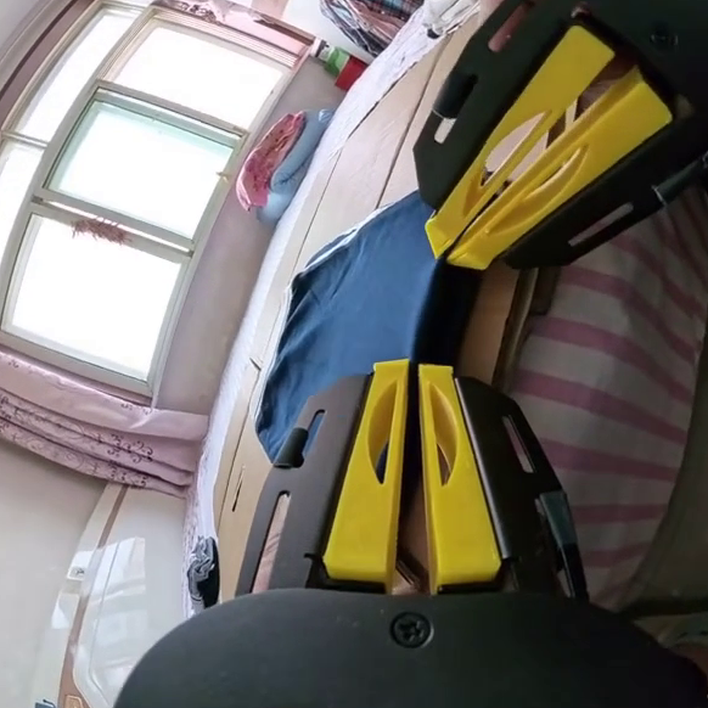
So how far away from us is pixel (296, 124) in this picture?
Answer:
roughly 2.206 m
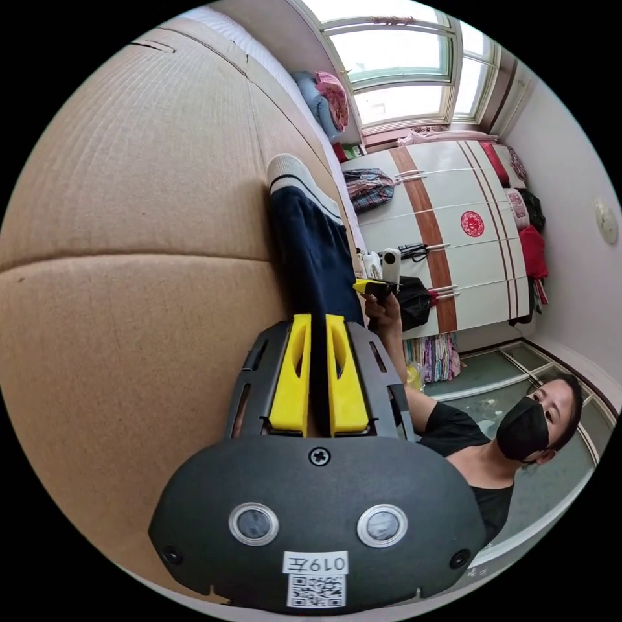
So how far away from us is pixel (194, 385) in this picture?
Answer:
roughly 0.117 m
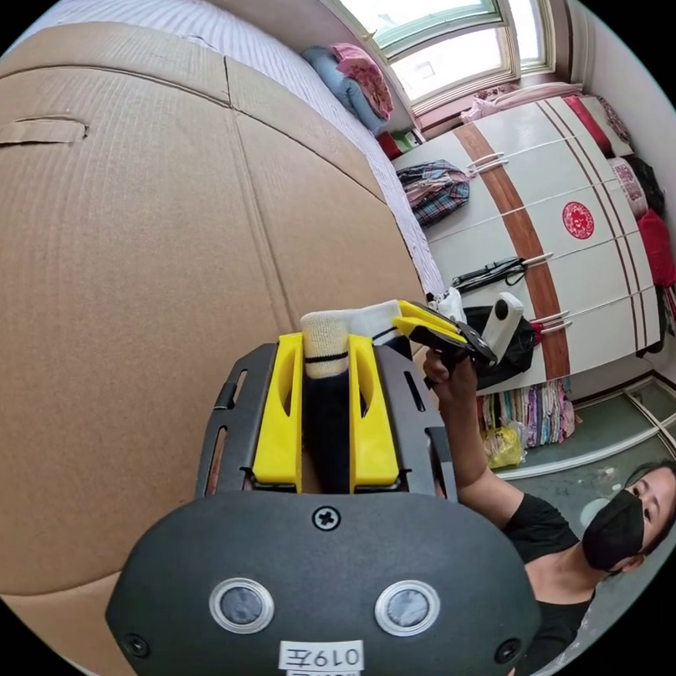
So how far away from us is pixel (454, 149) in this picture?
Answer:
roughly 2.104 m
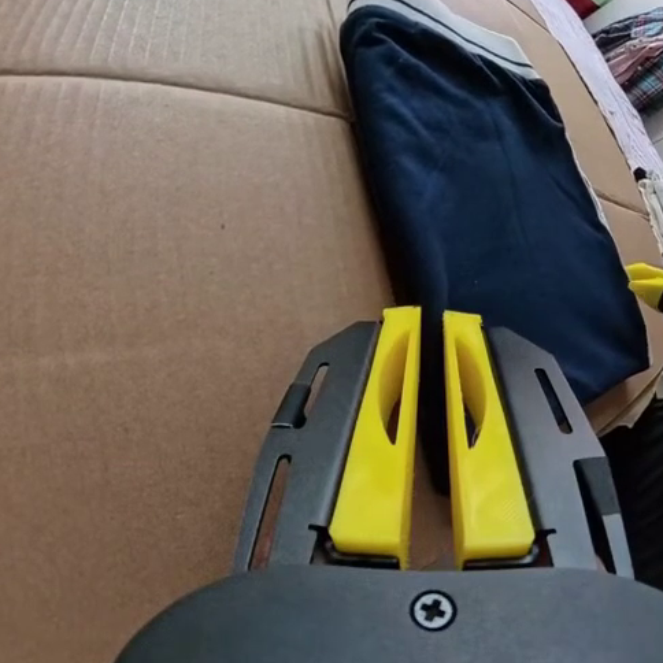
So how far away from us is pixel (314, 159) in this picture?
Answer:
roughly 0.274 m
